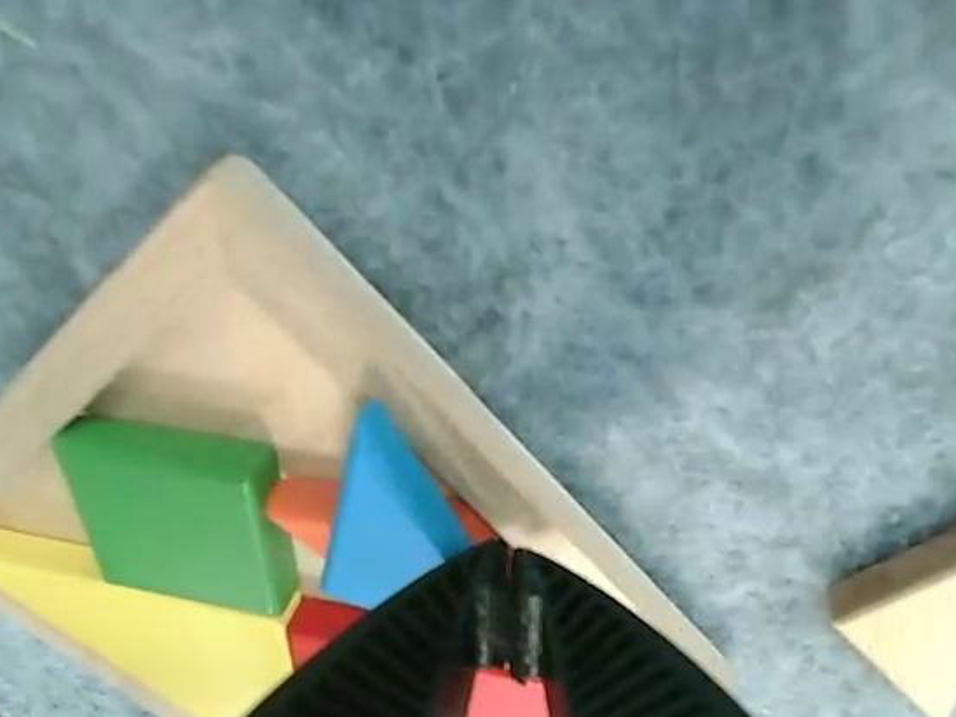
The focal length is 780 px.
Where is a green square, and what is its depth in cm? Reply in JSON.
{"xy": [171, 501], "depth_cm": 13.3}
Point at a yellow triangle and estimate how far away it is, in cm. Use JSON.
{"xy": [928, 627], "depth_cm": 12.3}
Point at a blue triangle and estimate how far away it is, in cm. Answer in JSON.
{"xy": [396, 527], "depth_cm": 12.3}
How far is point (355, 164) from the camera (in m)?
0.103
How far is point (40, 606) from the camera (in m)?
0.159
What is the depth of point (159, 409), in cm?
13.2
